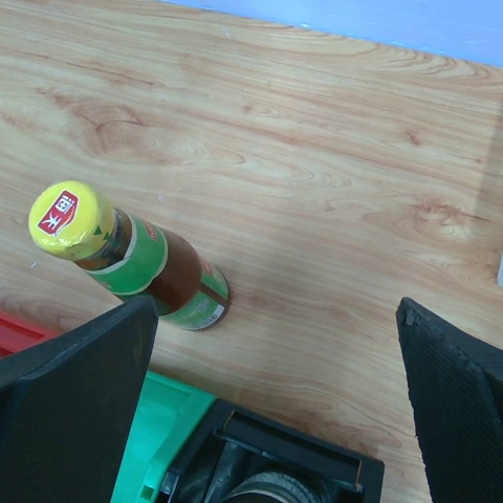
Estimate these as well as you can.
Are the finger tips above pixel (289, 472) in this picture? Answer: Yes.
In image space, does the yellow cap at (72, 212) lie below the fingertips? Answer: No.
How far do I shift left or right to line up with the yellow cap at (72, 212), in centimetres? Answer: Best guess: 8.3 cm to the left.
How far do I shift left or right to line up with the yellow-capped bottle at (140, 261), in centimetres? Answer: Best guess: 6.7 cm to the left.
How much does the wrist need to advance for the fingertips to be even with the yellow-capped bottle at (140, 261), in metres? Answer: 0.056 m ahead.
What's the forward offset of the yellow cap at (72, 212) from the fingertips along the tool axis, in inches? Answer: 1.9 in in the pointing direction.
